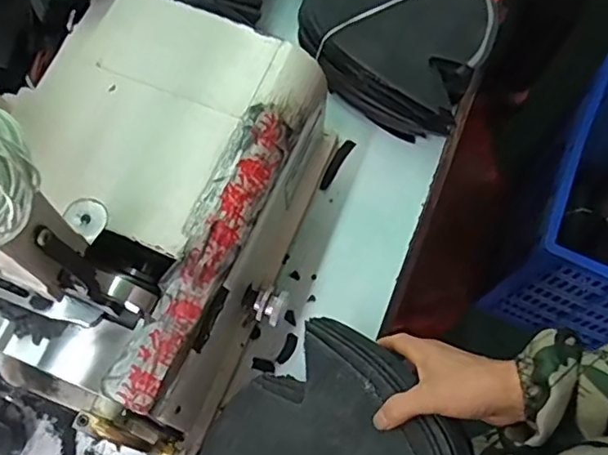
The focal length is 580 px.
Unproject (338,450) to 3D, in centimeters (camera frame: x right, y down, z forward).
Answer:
(2.9, 18.6, 46.2)

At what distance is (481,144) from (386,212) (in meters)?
0.827

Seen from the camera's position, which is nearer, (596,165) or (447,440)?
(447,440)

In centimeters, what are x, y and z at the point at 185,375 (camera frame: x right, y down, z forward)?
(-11.3, 14.2, 53.4)

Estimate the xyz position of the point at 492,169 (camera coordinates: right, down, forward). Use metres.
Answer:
(0.435, -0.127, 1.391)

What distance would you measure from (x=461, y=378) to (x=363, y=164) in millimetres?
299

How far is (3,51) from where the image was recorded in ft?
1.913

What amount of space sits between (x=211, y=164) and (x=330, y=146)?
0.200 metres

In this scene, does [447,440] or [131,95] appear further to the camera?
[131,95]

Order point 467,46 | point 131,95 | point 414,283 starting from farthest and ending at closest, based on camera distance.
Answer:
point 414,283 → point 467,46 → point 131,95

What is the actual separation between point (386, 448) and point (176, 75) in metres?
0.361

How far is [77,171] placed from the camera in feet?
1.573

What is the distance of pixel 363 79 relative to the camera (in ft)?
2.063

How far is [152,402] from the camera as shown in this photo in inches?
16.16

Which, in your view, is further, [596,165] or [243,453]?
[596,165]

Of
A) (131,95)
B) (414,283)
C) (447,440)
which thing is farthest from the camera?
(414,283)

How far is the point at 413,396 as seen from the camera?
439mm

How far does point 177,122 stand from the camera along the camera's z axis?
0.504 m

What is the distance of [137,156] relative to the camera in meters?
0.492

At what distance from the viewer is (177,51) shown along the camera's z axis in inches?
20.70

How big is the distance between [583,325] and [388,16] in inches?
34.00

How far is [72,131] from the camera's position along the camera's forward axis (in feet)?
1.616

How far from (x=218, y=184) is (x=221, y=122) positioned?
56mm
